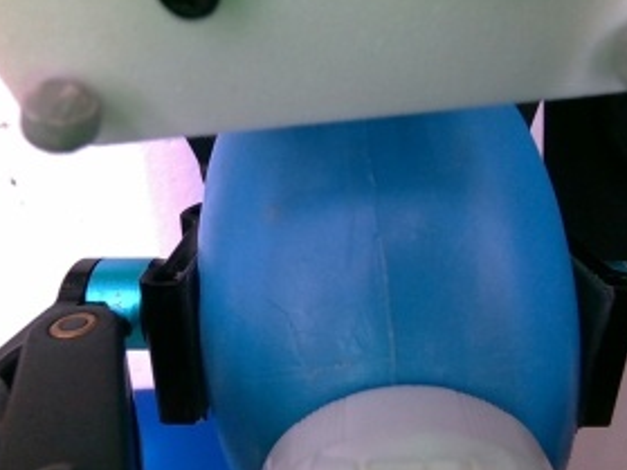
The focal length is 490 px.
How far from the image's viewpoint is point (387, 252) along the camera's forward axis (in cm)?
7.0

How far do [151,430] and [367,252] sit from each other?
0.26m

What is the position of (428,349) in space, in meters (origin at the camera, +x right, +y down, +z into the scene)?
(0.016, 0.016, 0.067)

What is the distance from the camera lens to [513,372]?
68mm

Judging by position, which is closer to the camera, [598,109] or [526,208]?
[526,208]

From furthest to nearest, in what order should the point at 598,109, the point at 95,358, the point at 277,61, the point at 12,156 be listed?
1. the point at 598,109
2. the point at 12,156
3. the point at 95,358
4. the point at 277,61

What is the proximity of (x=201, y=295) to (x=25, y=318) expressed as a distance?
0.28 meters

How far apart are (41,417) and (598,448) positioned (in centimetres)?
142.4

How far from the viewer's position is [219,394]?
0.248ft

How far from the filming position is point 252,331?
0.07 metres

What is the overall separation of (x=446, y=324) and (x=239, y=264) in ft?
0.10

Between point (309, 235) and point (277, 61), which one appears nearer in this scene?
point (277, 61)

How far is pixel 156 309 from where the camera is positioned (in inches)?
3.15

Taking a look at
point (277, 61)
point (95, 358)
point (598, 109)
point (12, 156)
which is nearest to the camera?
point (277, 61)

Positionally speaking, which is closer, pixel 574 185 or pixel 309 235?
pixel 309 235

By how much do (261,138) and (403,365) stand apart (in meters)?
0.04

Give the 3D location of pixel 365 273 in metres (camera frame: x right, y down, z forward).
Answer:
(0.007, 0.005, 0.069)

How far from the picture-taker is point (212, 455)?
264 mm

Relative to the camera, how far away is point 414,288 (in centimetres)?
6.8

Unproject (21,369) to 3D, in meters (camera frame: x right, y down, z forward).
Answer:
(-0.038, 0.018, 0.065)

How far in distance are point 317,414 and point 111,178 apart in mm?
246

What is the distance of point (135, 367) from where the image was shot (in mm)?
315

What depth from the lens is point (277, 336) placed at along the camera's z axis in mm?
69
